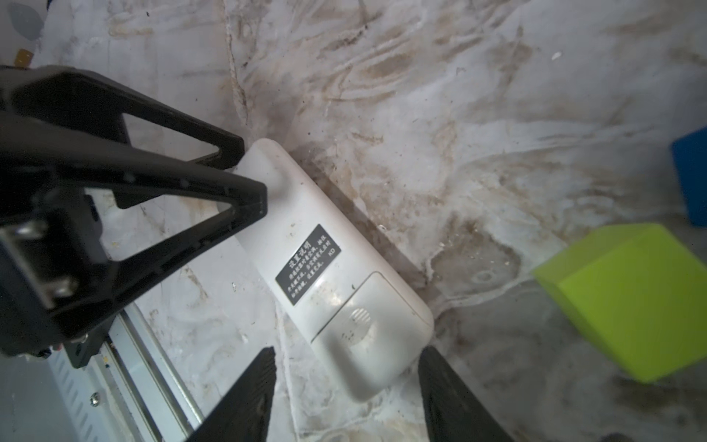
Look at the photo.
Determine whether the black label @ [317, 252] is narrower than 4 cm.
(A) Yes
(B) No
(A)
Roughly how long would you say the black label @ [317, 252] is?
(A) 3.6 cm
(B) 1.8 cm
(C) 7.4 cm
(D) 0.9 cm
(A)
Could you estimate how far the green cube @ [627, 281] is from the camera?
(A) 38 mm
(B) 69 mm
(B)
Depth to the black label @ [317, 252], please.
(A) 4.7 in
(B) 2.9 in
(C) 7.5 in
(A)
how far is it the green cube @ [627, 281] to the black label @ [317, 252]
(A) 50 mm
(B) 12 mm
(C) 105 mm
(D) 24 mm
(C)
